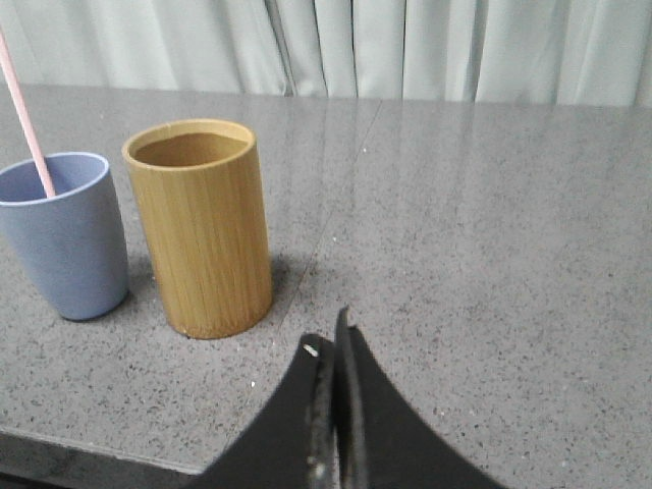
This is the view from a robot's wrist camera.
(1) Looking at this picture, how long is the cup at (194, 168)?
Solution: ~151 mm
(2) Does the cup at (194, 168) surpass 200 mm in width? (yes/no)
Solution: No
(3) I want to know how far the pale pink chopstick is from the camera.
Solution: ~353 mm
